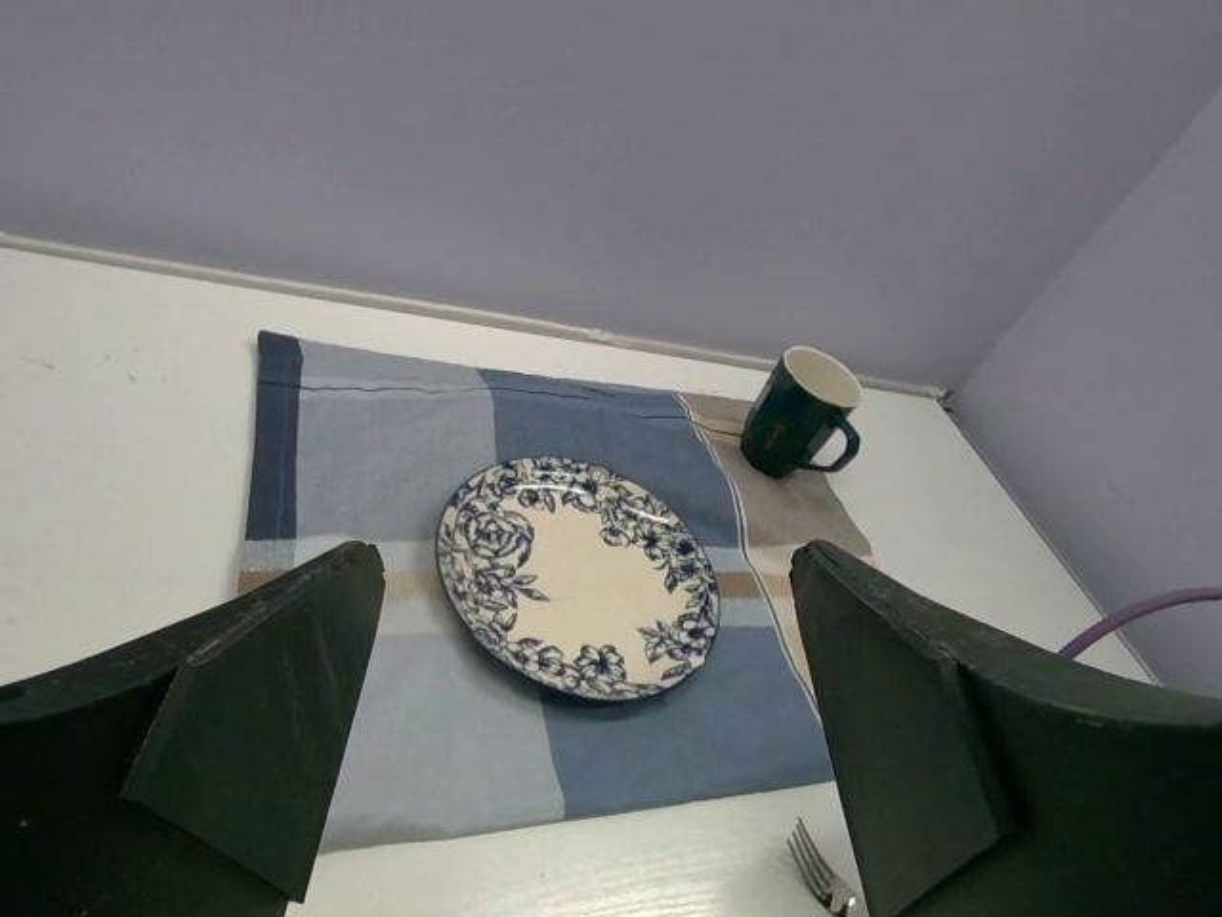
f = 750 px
closer one? the plate / the mug plate
Along the viewing direction, how far away is the fork tines in inches? Just the number. 18.1
What's the grasp width for the mug in inches? Just the number. 4.2
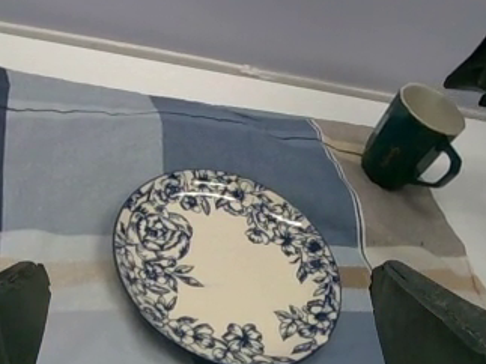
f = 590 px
closer one? the mug / the plate plate
